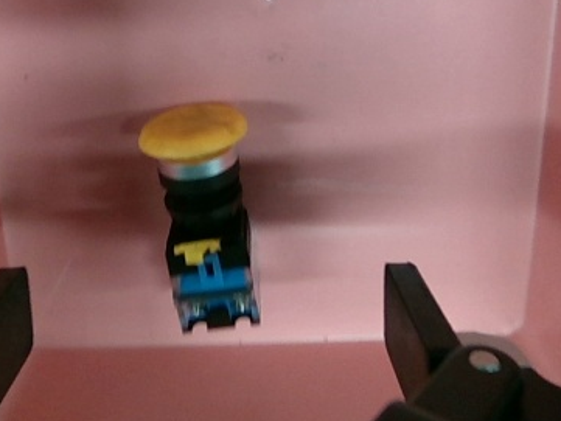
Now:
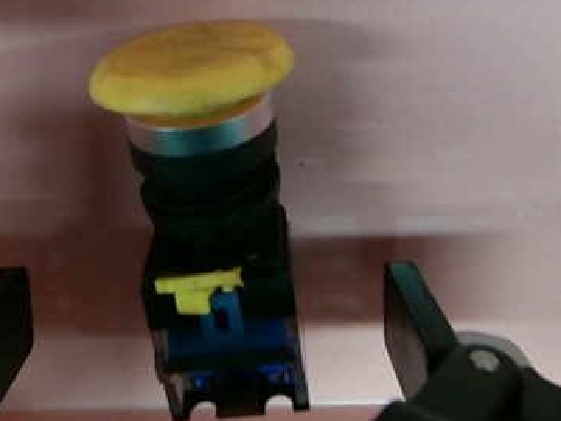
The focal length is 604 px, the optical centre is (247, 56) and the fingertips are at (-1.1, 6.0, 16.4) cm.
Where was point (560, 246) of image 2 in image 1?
[415, 232]
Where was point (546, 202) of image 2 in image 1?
[403, 205]
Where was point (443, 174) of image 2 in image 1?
[339, 188]
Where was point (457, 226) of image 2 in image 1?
[349, 220]
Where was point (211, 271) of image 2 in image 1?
[204, 239]
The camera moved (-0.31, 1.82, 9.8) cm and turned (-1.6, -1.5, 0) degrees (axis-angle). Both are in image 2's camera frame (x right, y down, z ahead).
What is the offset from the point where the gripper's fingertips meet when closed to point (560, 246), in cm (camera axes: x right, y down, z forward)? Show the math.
Same point in image 1: (415, 232)
Lens distortion: small
With the camera's turn undone = (415, 232) rotated by (1.6, 1.5, 0) degrees = (431, 215)
Shift in x = 431 − 560 = -129 px
Pixels from centre = 431 − 247 = 184 px
Depth = (focal length × move right − pixels from centre × move ahead) / shift = (604 × (-0.31) − 184 × 9.8) / (-129) = (-187.24 − 1803.2) / (-129) = -1990.44 / (-129) = 15.4 cm
Right of the camera = (x − centre x) × depth / focal length = (560 − 247) × 15.4 / 604 = 8.0 cm
Down from the camera = (y − centre y) × depth / focal length = (246 − 56) × 15.4 / 604 = 4.8 cm
Offset = (right, down, depth) − fingertips = (8.0, 4.8, 15.4) − (-1.1, 6.0, 16.4) = (9.1, -1.2, -1.0) cm
Between the fingers? no
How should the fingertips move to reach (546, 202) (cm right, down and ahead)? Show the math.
Same point in image 1: (403, 205)
Lens distortion: small
With the camera's turn undone = (403, 205) rotated by (1.6, 1.5, 0) degrees = (419, 188)
Shift in x = 419 − 546 = -127 px
Pixels from centre = 419 − 247 = 172 px
Depth = (focal length × move right − pixels from centre × move ahead) / shift = (604 × (-0.31) − 172 × 9.8) / (-127) = (-187.24 − 1685.6) / (-127) = -1872.84 / (-127) = 14.7 cm
Right of the camera = (x − centre x) × depth / focal length = (546 − 247) × 14.7 / 604 = 7.3 cm
Down from the camera = (y − centre y) × depth / focal length = (202 − 56) × 14.7 / 604 = 3.6 cm
Offset = (right, down, depth) − fingertips = (7.3, 3.6, 14.7) − (-1.1, 6.0, 16.4) = (8.4, -2.4, -1.7) cm
Between the fingers? no
